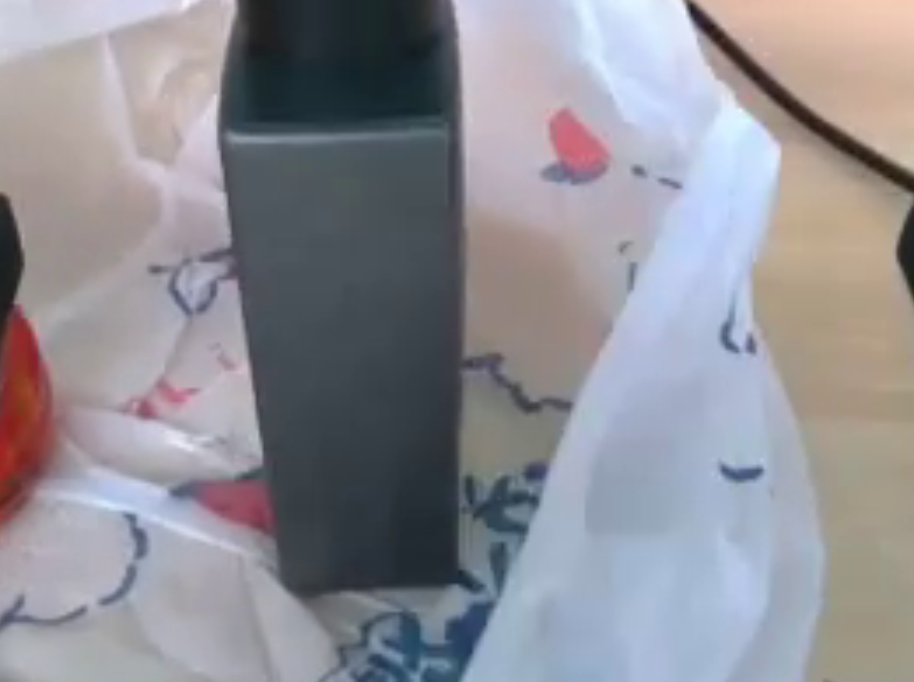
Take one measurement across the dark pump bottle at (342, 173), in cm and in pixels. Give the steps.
True span: about 3.3 cm
Edges: (226, 177), (461, 170)
Span in the image = sqrt((461 - 226)^2 + (177 - 170)^2) = 235 px
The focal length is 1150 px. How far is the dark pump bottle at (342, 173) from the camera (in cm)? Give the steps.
Depth = focal length * true span / span in the image = 1150 * 3.3 / 235 = 16.1 cm
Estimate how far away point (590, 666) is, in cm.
14.6
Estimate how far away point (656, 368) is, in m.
0.16
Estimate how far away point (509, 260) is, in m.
0.27
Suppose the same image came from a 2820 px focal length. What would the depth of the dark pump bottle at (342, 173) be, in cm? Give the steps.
Depth = focal length * true span / span in the image = 2820 * 3.3 / 235 = 39.6 cm
